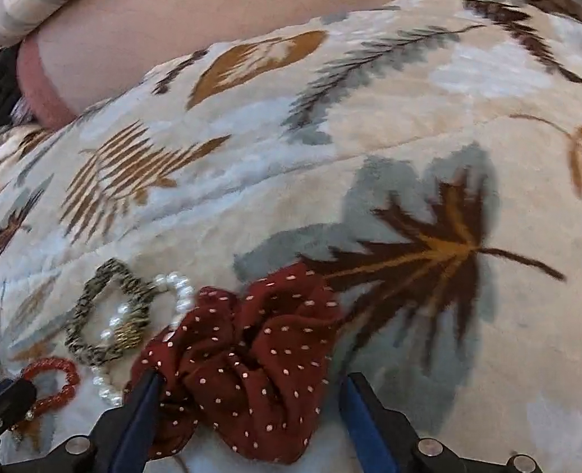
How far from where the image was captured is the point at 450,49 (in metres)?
0.243

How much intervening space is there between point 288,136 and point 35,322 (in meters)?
0.213

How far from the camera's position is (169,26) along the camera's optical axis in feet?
1.318

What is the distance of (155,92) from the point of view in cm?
35.1

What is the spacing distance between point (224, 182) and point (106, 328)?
0.363 feet

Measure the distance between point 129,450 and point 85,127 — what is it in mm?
417

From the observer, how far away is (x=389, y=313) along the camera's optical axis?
0.133 metres

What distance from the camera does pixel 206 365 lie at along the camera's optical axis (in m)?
0.101

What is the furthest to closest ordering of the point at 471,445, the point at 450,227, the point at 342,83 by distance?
the point at 342,83 > the point at 450,227 > the point at 471,445

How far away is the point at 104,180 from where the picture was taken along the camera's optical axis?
25.9cm

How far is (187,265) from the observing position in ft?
0.577

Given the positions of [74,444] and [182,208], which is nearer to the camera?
[74,444]

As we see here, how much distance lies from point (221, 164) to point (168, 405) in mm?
156

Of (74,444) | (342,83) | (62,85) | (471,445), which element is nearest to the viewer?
(74,444)

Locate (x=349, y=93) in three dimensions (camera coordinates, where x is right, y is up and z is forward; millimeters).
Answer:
(44, 104, 233)

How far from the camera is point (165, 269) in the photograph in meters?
0.179

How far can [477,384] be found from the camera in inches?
4.09

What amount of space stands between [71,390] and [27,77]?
56.6 cm

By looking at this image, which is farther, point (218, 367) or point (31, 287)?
point (31, 287)

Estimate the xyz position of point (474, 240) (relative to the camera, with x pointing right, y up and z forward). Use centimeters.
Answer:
(8.3, 0.1, 14.1)

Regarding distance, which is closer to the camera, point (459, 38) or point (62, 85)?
point (459, 38)

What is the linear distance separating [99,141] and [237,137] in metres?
0.187

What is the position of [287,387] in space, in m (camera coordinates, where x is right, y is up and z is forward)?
(-0.001, -0.045, 0.097)
